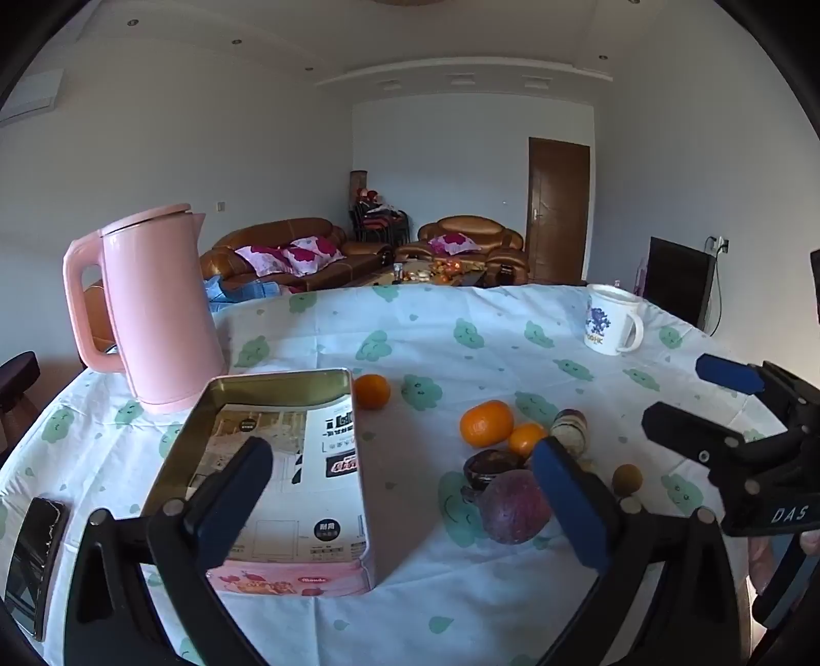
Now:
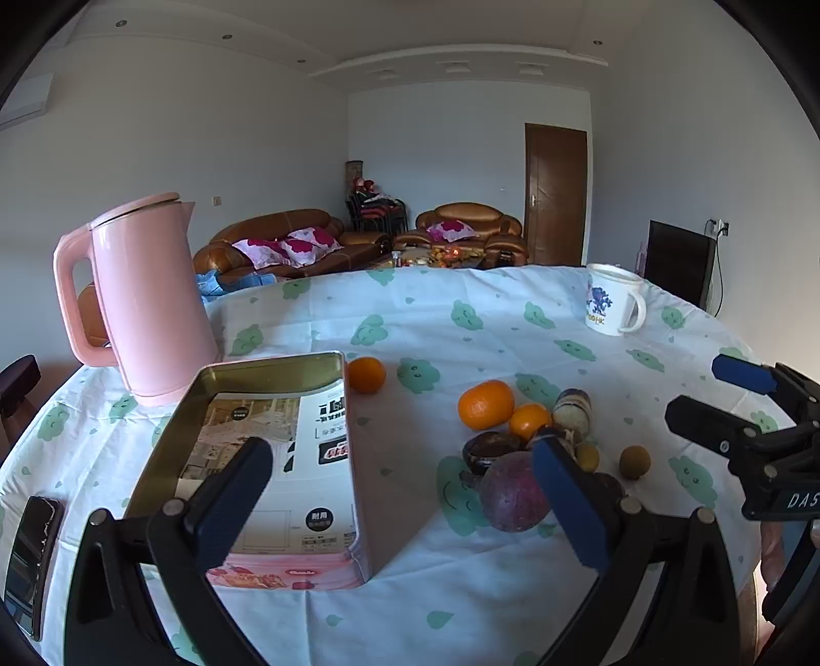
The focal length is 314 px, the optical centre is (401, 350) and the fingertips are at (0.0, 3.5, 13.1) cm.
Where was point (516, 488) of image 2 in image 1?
[514, 503]
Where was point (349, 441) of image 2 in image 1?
[357, 456]
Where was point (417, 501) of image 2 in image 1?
[420, 514]
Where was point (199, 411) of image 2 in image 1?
[207, 422]
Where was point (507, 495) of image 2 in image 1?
[505, 509]
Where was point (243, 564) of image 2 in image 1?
[255, 572]
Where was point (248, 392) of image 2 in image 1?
[255, 404]
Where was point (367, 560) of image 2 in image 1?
[374, 569]
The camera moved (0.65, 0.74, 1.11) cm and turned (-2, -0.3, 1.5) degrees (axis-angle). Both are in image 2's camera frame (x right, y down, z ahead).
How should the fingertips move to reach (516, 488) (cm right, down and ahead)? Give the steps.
In image 1: (514, 503)
Lens distortion: too large to triangulate
Estimated depth ≈ 14.6 cm
Right of the camera ≈ 6.1 cm
Down from the camera ≈ 7.3 cm
Offset = (right, down, depth) - fingertips = (6.1, 7.3, 14.6) - (0.0, 3.5, 13.1) = (6.1, 3.8, 1.5) cm
Would closing now pinch that exact spot? no
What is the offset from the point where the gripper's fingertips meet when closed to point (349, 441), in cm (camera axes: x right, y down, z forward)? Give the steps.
In image 1: (357, 456)
Lens distortion: small
Corrected for the turn = (357, 456) rotated by (2, 0.3, -1.5) degrees = (362, 445)
Parallax in x = 362 - 349 = 13 px
Pixels from centre = 362 - 401 = -39 px
Depth = (focal length × move right - pixels from centre × move ahead) / parallax = (314 × 0.65 - (-39) × 1.11) / 13 = (204.1 - (-43.29)) / 13 = 247.39 / 13 = 19.0 cm
Right of the camera ≈ -3.3 cm
Down from the camera ≈ 5.7 cm
Offset = (right, down, depth) - fingertips = (-3.3, 5.7, 19.0) - (0.0, 3.5, 13.1) = (-3.3, 2.2, 5.9) cm
Would closing now pinch that exact spot? no
